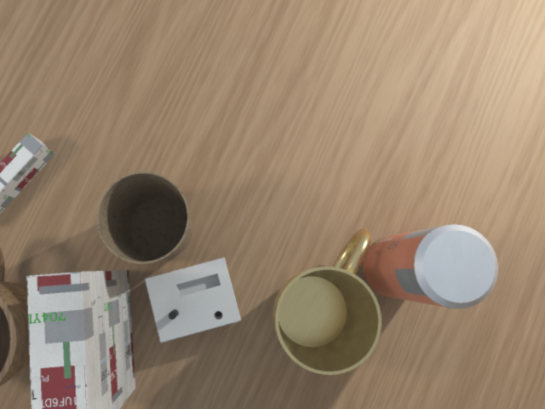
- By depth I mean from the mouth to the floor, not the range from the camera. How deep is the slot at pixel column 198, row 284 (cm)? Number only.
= 0.8
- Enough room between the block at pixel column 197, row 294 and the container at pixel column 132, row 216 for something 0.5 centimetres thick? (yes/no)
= Yes
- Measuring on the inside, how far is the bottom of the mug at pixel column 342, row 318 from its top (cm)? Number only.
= 7.2
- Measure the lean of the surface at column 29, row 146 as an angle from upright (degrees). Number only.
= 90
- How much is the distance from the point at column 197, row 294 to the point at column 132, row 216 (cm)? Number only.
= 9.3
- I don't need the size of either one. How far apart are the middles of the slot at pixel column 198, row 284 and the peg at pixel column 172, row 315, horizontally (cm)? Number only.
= 3.0
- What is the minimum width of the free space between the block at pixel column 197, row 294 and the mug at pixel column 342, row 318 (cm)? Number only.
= 2.6
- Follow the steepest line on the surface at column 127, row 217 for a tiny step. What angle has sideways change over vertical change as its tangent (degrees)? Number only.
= 4
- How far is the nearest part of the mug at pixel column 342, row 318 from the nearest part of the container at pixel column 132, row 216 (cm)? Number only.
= 8.0
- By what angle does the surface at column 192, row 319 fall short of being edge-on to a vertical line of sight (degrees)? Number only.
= 90
